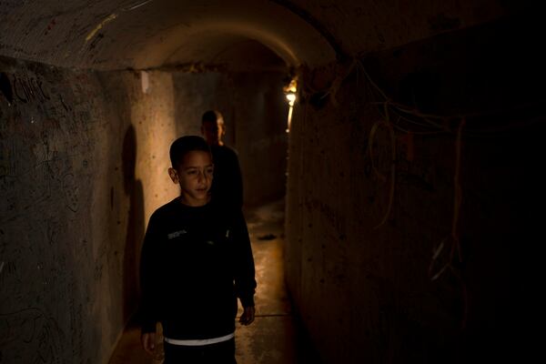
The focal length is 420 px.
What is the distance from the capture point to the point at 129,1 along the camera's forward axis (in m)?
2.89

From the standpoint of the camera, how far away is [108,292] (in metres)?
3.85

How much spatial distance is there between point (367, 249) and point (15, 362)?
1974mm

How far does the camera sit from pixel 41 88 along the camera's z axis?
8.41 ft

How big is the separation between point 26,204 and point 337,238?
2.06 m

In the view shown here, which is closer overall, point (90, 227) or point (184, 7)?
point (90, 227)

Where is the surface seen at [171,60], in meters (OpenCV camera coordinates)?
(-1.48, -1.77, 6.20)

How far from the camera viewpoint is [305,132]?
13.9ft

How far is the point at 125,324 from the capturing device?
445 centimetres

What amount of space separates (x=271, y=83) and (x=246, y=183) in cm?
246

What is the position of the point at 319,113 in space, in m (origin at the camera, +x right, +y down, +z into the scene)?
(0.40, -0.58, 3.60)

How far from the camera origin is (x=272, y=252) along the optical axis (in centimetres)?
699

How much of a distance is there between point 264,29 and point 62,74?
103 inches

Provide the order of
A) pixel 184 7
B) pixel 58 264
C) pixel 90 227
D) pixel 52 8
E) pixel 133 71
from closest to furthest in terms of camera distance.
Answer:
pixel 52 8 < pixel 58 264 < pixel 90 227 < pixel 184 7 < pixel 133 71

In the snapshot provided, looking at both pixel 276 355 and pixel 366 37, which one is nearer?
pixel 366 37

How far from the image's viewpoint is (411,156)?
200 centimetres

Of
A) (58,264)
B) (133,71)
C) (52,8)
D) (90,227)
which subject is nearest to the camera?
(52,8)

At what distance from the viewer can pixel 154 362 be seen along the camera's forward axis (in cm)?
394

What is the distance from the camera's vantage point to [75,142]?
121 inches

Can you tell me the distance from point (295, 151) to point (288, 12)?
190 cm

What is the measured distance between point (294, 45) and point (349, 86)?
5.58 ft

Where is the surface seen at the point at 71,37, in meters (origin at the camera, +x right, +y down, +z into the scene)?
(-1.31, -0.94, 2.76)

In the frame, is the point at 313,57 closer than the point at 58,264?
No
